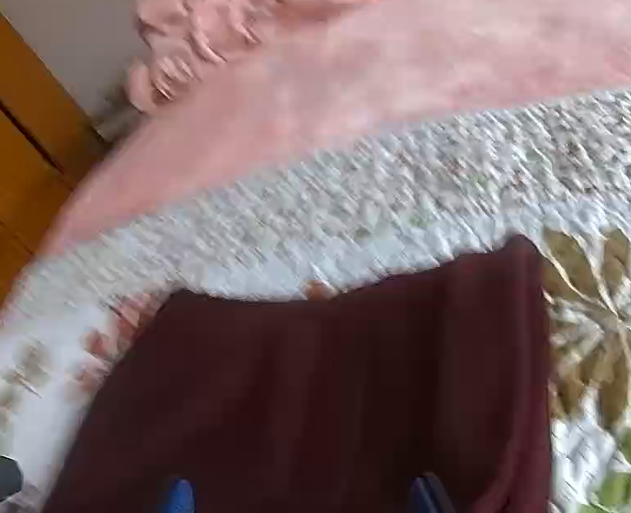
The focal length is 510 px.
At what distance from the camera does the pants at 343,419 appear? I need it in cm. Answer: 21.7 cm
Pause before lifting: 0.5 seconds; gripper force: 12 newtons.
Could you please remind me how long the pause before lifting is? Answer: The pause before lifting is 0.5 seconds.
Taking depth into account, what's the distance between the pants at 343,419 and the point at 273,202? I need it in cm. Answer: 32.6 cm
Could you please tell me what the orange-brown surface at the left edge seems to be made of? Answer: It seems to be made of wood.
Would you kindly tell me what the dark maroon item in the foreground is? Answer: It looks like a piece of clothing laid out flat or folded.
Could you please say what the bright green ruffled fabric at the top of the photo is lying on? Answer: The ruffled fabric is pink, not green.
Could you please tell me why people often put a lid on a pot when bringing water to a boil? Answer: A lid traps heat, so the water boils sooner.
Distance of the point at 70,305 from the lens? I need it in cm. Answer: 60.9 cm
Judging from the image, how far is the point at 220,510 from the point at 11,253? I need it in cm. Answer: 198.4 cm
